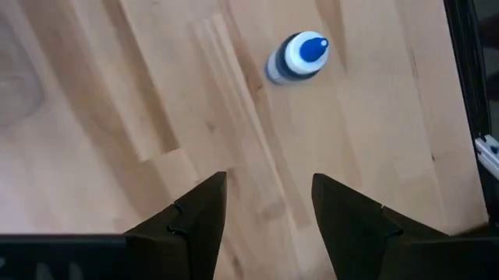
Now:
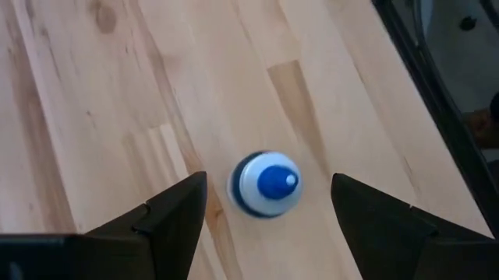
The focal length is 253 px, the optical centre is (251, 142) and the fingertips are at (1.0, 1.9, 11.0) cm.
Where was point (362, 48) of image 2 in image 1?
out of view
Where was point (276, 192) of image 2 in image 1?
[313, 53]
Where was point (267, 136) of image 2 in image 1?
[300, 22]
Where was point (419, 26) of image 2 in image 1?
out of view
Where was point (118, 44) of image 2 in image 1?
out of view
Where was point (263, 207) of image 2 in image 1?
[301, 68]
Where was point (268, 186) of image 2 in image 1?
[307, 50]
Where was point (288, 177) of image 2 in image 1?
[322, 41]
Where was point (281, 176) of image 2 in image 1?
[318, 41]
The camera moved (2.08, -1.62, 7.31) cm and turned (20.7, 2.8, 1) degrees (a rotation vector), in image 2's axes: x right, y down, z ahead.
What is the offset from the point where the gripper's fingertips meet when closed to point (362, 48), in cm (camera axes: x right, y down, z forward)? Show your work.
Same point in image 1: out of view, so can't triangulate
Estimated depth ~ 24.4 cm
Right of the camera ~ 10.8 cm
Down from the camera ~ -9.2 cm
Offset = (right, down, depth) - fingertips = (10.8, -9.2, 24.4) - (1.0, 1.9, 11.0) = (9.8, -11.1, 13.4) cm
Is that point where the fingertips would close? no
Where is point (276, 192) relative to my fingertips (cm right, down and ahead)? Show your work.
Same point in image 1: (313, 53)
Lens distortion: small
With the camera's turn undone = (313, 53) rotated by (-20.7, -2.8, -1) degrees = (296, 147)
Shift in y = 147 - 192 = -45 px
Pixels from centre = 147 - 142 = 5 px
Depth = (focal length * move down - pixels from centre * move ahead) / shift = (253 * (-1.62) - 5 * 7.31) / (-45) = (-409.86 - 36.55) / (-45) = -446.41 / (-45) = 9.9 cm
Right of the camera = (x - centre x) * depth / focal length = (276 - 251) * 9.9 / 253 = 1.0 cm
Down from the camera = (y - centre y) * depth / focal length = (192 - 142) * 9.9 / 253 = 2.0 cm
Offset = (right, down, depth) - fingertips = (1.0, 2.0, 9.9) - (1.0, 1.9, 11.0) = (0.0, 0.1, -1.1) cm
Is that point where the fingertips would close? yes
